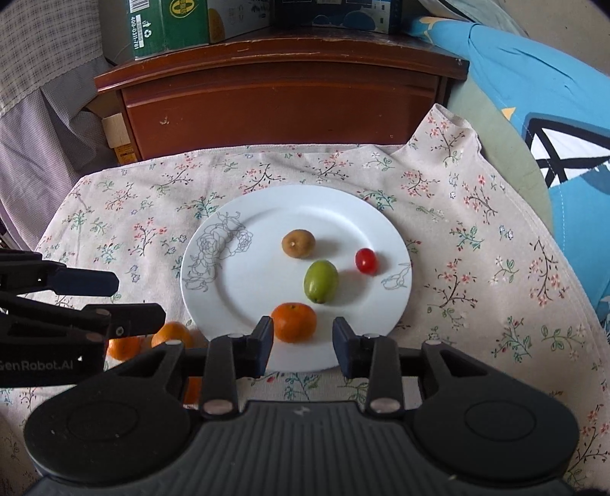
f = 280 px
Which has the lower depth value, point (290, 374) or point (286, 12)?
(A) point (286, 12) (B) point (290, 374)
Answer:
B
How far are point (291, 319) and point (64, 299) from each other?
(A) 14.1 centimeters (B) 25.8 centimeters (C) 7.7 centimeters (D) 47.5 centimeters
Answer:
B
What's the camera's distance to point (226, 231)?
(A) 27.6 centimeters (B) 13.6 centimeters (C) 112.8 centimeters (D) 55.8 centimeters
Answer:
A
